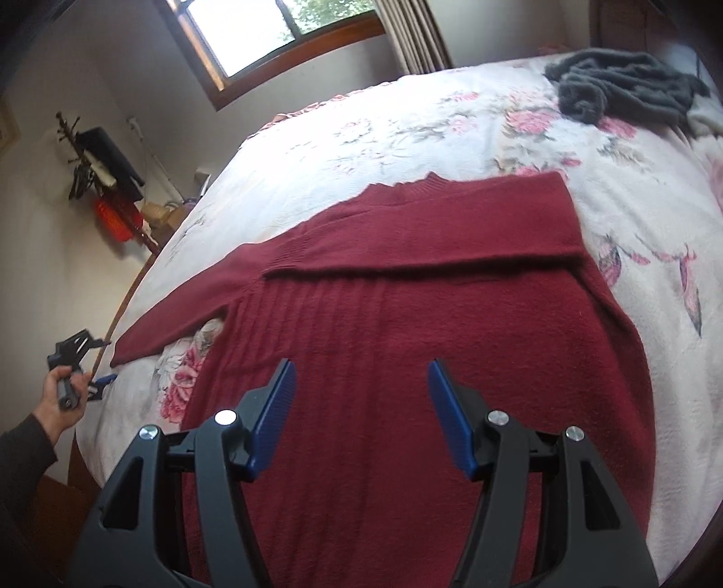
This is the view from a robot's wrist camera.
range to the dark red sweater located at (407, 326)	258 mm
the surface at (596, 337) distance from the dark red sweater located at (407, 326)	176 mm
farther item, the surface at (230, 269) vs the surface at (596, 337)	the surface at (230, 269)
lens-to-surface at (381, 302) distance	286 mm
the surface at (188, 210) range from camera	2115 mm
